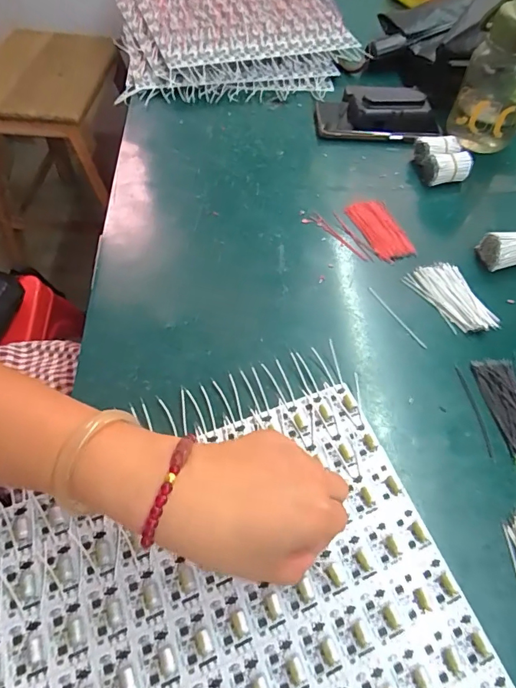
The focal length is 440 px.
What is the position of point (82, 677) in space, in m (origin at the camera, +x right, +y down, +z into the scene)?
(-0.099, 0.191, 0.272)

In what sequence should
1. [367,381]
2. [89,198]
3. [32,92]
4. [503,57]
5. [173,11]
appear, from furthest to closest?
[89,198], [32,92], [173,11], [503,57], [367,381]

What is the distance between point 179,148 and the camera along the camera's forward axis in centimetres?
53.0

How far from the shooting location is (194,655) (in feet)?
0.911

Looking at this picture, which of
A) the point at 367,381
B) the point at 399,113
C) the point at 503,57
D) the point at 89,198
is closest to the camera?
the point at 367,381

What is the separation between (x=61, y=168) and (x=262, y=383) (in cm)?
137.2

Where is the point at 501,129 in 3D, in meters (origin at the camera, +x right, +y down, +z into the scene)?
(0.300, -0.265, 0.515)

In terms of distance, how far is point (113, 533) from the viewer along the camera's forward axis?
1.020 ft

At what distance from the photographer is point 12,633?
283 mm

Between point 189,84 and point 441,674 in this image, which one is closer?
point 441,674

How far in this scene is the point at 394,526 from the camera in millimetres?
317

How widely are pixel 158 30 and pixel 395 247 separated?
1.539ft

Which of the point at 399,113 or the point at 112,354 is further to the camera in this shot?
the point at 399,113

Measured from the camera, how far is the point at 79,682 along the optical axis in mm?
271

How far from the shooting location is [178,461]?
242 mm

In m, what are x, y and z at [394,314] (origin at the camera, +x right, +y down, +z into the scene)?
(0.132, -0.029, 0.415)

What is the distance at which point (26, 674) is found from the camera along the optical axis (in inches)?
10.74

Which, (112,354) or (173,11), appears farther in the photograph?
(173,11)

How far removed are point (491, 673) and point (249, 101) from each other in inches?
25.62

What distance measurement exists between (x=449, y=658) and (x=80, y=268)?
128.6 cm

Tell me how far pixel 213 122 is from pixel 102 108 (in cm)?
82.1

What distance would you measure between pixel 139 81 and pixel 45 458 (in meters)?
0.528

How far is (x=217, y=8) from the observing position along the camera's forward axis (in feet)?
2.083
